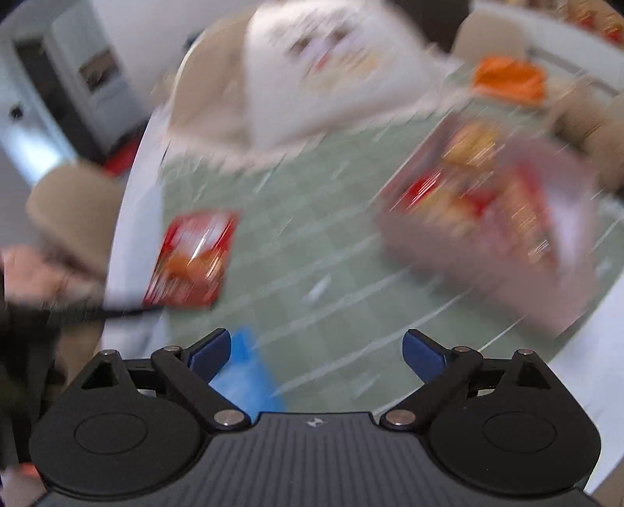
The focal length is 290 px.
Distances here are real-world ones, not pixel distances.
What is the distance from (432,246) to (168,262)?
282 mm

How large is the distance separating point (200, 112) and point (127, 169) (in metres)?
2.674

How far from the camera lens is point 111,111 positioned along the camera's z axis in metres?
2.504

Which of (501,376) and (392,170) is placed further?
(392,170)

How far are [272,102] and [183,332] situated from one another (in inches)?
13.88

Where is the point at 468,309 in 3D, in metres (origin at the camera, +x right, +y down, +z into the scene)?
(0.133, 0.040, 0.226)

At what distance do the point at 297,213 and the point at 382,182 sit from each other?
0.363 feet

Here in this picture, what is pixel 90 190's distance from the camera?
733 millimetres

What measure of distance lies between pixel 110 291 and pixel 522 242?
1.645ft

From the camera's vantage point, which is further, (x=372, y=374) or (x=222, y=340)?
(x=372, y=374)

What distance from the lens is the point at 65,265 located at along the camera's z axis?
1.989 ft

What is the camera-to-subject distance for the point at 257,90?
39.0 centimetres

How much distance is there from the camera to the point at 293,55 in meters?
0.379

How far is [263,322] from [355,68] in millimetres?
415

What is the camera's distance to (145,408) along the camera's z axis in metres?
0.053

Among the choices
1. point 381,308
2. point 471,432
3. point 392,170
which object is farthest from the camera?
point 392,170

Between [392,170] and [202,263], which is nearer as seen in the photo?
[202,263]

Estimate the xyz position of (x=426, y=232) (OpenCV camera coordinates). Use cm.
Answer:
(8.8, -2.5, 22.0)

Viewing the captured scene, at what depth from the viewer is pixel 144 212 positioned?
43.6 centimetres

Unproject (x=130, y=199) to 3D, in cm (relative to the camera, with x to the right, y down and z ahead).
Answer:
(-36.5, -12.7, 48.3)

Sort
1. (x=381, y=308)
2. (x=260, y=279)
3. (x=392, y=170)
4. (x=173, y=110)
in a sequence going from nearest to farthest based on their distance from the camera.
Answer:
1. (x=381, y=308)
2. (x=260, y=279)
3. (x=392, y=170)
4. (x=173, y=110)

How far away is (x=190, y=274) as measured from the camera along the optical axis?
0.301 metres

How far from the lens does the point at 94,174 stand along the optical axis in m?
0.775
